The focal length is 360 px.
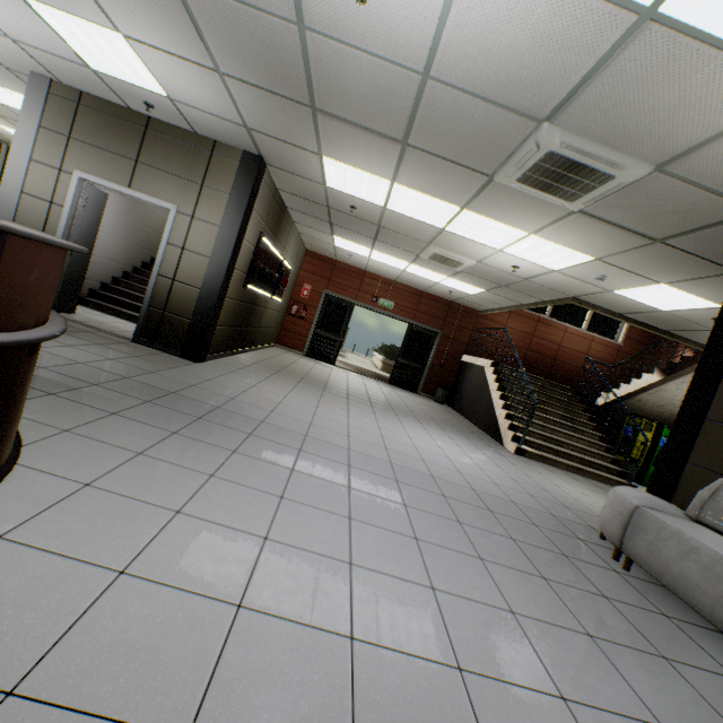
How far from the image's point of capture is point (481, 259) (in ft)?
22.0

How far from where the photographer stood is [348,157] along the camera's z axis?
14.8 feet

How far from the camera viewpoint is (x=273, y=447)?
3.34 m

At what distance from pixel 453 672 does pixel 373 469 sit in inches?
84.5

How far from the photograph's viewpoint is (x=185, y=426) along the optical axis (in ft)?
10.3

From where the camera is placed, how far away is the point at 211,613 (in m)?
1.44

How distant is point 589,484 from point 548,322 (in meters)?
6.76

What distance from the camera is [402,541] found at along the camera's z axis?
2.48 metres

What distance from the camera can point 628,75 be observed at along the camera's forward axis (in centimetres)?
223

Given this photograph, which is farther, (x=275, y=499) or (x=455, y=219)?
(x=455, y=219)

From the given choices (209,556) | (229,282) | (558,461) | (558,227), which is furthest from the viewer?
(558,461)

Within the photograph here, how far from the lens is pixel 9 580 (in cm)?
130

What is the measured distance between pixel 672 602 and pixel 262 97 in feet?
19.9

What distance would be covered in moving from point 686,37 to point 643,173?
1.21m

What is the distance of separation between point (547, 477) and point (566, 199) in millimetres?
4496

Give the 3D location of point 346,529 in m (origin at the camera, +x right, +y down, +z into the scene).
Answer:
(-0.10, 1.11, 2.39)

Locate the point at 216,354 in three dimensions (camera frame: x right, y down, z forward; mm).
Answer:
(-2568, -130, 6395)

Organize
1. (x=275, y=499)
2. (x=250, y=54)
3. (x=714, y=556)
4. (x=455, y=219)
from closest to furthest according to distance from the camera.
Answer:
(x=275, y=499) < (x=714, y=556) < (x=250, y=54) < (x=455, y=219)

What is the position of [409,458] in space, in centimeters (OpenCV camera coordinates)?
(60, 120, 450)

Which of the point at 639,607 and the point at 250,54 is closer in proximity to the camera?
the point at 639,607

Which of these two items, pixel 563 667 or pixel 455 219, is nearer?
pixel 563 667

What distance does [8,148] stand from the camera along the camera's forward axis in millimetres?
11172

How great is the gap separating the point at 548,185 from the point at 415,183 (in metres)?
1.65
